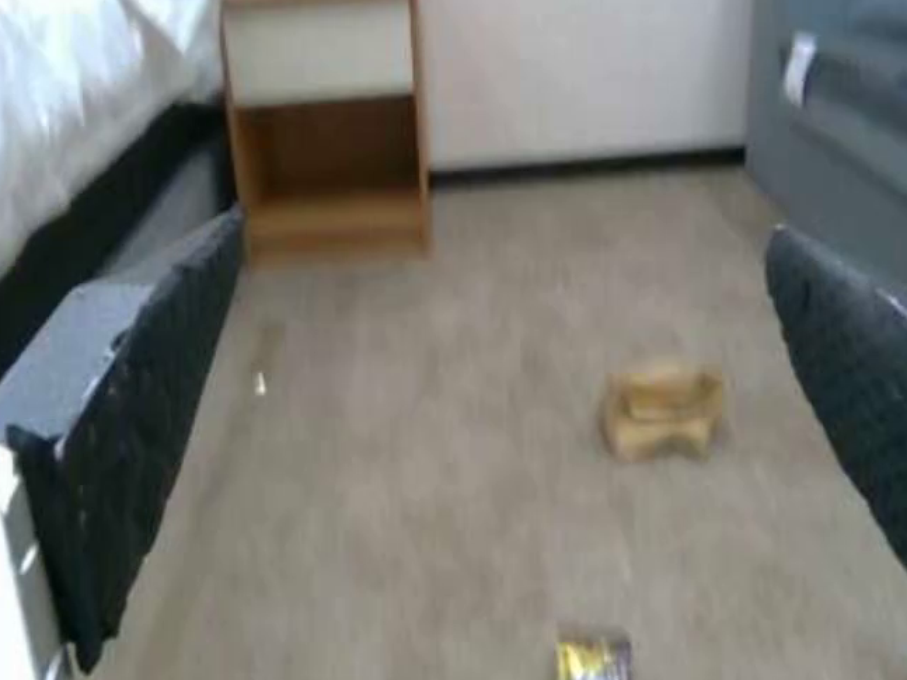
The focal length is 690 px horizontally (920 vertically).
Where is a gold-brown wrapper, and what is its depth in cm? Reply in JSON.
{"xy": [595, 659], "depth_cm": 69.3}
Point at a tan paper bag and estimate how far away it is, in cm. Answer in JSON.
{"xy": [662, 412], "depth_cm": 96.1}
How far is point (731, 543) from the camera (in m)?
0.824
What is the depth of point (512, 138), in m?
1.772
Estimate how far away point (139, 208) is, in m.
1.154
